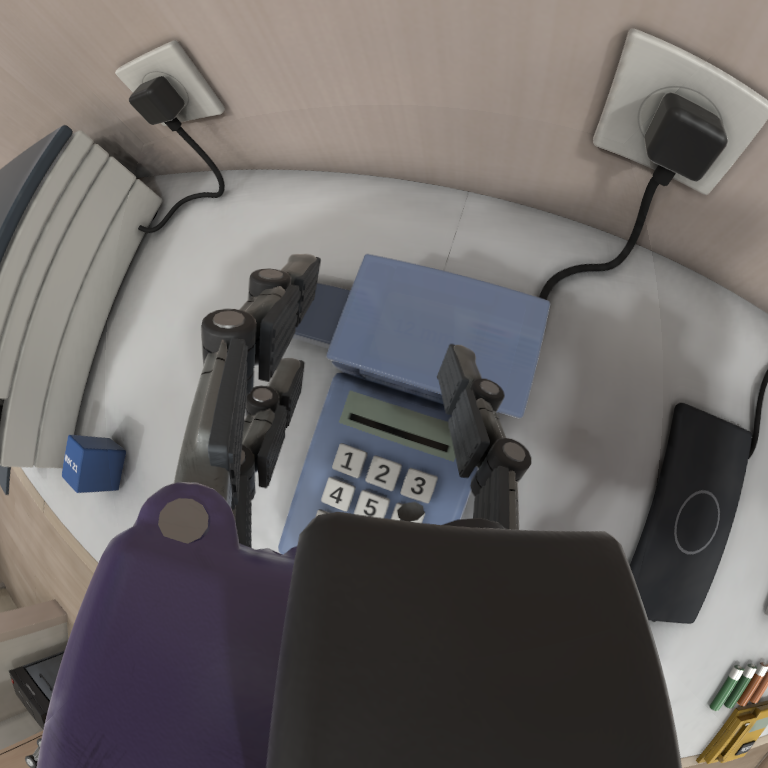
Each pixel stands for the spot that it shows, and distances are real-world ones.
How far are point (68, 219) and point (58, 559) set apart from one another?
2.076m

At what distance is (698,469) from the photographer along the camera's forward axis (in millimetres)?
178

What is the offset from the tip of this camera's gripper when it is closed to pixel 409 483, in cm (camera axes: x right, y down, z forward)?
(1.7, 6.2, 3.6)

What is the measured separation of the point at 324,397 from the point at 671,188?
284mm

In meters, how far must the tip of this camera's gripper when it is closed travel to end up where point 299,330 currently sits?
0.100

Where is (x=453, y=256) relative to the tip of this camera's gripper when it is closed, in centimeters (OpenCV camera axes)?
(5.5, -8.7, 9.4)

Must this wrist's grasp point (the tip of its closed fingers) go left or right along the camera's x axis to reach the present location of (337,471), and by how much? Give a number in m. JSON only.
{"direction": "left", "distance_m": 0.024}

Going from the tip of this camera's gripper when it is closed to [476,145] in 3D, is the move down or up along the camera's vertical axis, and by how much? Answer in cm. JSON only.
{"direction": "up", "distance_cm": 15.7}

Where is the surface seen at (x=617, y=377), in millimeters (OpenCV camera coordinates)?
(164, -5, 212)

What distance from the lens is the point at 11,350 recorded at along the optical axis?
19.5cm

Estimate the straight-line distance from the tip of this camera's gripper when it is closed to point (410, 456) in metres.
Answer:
0.066

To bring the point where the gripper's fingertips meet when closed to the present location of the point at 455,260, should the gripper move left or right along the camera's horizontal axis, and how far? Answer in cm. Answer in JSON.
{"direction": "right", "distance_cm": 5.6}

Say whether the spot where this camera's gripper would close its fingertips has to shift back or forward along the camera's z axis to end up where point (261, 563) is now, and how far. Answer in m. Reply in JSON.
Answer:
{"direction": "back", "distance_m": 0.114}

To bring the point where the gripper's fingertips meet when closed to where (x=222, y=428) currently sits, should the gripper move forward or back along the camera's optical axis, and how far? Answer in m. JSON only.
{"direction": "back", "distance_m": 0.096}

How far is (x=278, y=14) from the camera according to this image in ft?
0.394

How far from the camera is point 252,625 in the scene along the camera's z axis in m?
0.032

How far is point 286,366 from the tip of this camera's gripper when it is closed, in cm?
4.5

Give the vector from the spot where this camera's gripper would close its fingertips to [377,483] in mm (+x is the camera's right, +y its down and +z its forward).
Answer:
(0, 63, 39)

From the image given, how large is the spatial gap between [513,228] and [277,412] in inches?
8.66

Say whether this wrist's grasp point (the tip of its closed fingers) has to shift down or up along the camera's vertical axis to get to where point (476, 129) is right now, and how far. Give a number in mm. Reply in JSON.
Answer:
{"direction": "up", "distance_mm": 160}
